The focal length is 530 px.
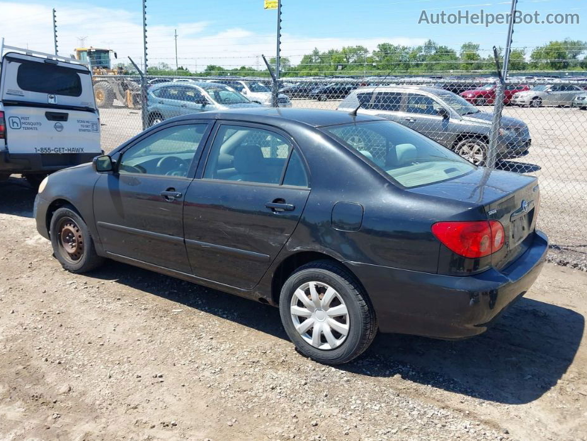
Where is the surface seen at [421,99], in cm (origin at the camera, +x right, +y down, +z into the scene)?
(255, -240, 1067)

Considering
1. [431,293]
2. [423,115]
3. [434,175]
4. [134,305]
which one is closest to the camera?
[431,293]

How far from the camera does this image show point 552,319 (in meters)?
4.27

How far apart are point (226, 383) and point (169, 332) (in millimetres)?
860

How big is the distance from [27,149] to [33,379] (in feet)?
15.0

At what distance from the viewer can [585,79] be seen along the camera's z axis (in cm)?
534

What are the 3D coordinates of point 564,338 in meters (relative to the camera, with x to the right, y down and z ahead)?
(2.00, 0.87, 3.97)

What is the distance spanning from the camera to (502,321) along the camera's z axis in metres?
4.22

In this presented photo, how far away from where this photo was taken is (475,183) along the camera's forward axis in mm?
3567

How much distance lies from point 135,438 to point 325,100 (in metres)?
10.2

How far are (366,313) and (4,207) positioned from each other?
656 cm

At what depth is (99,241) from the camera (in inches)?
189

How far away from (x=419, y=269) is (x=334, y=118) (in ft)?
4.80

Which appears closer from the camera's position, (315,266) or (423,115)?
(315,266)

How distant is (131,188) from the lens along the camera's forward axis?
14.5 ft

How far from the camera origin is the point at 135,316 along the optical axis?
14.0 ft

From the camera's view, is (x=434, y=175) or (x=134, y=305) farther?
(x=134, y=305)

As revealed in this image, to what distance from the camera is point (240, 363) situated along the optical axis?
3566 millimetres

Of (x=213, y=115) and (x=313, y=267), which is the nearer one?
(x=313, y=267)

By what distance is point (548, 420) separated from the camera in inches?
118

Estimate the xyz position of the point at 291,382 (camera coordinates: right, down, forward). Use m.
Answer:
(-0.01, 1.03, 3.37)

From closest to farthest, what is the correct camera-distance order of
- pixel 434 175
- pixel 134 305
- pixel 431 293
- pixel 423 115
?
pixel 431 293 → pixel 434 175 → pixel 134 305 → pixel 423 115

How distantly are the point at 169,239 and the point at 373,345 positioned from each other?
178 centimetres
